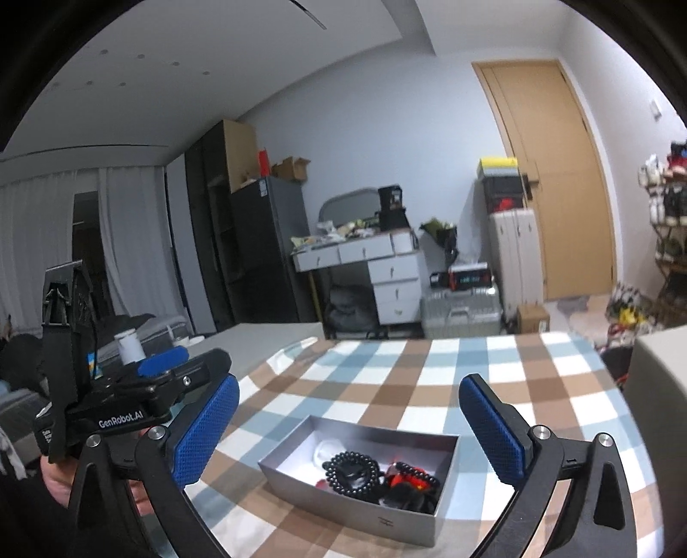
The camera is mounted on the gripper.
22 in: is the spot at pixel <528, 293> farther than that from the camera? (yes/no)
Yes
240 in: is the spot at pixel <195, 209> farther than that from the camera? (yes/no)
No
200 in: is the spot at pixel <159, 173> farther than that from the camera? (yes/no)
No
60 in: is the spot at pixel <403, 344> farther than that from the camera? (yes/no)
No
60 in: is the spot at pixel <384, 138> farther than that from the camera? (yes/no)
Yes
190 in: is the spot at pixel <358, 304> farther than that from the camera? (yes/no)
No
